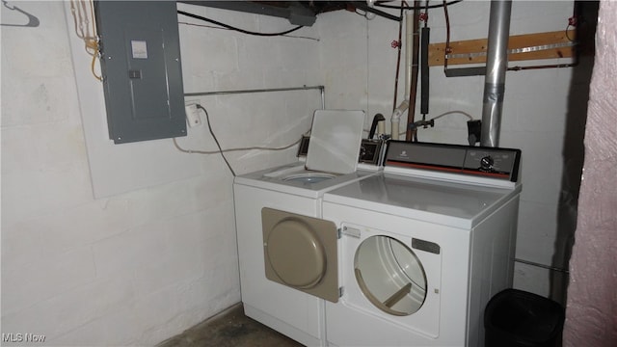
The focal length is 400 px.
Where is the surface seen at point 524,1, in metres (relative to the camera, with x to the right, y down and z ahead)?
(1.12, -0.89, 2.07)

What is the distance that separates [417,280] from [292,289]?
0.65 m

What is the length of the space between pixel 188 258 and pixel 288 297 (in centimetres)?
62

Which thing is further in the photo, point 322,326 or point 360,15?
point 360,15

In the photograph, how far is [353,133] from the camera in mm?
2375

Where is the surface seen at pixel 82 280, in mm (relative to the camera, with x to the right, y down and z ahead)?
(-1052, 496, 1865)

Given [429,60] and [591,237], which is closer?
[591,237]

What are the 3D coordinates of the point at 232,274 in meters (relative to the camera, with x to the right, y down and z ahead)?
(-0.48, 0.64, 2.54)

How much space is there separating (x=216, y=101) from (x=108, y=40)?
2.21 ft

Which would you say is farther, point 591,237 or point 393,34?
point 393,34

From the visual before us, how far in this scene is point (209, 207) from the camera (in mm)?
2352

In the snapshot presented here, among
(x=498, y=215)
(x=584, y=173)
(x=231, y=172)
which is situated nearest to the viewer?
(x=584, y=173)

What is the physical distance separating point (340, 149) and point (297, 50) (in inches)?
32.4

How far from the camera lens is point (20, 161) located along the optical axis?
162 centimetres

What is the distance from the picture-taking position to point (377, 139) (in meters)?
2.38

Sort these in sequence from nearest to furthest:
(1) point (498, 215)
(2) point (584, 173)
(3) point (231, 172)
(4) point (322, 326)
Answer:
(2) point (584, 173), (1) point (498, 215), (4) point (322, 326), (3) point (231, 172)

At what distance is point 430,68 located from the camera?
8.07 ft

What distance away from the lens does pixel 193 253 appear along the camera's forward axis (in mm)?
2309

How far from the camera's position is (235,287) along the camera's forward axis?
2.58 m

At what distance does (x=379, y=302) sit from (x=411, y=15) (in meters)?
1.66

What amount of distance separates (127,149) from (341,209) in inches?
42.1

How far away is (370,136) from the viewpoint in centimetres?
247

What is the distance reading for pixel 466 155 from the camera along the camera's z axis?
2027 millimetres
